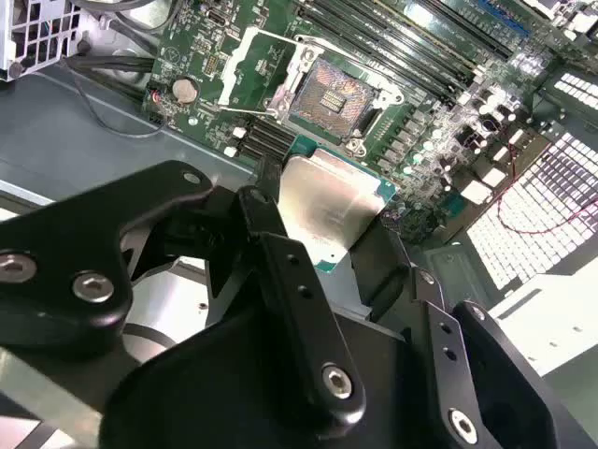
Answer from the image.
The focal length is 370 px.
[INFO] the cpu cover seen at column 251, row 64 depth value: 30 centimetres
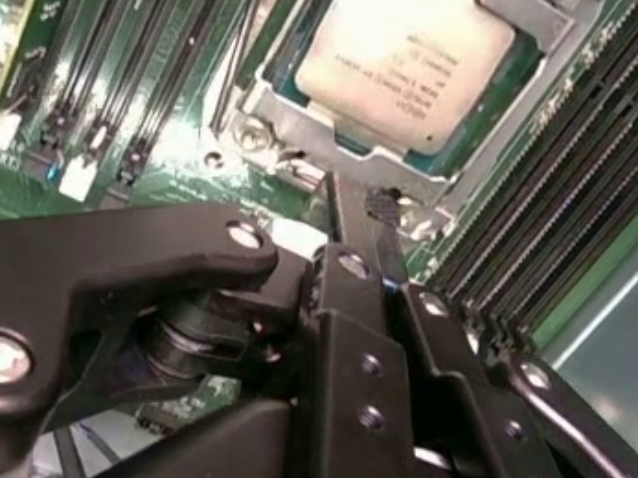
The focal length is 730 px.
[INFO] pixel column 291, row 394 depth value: 10 centimetres
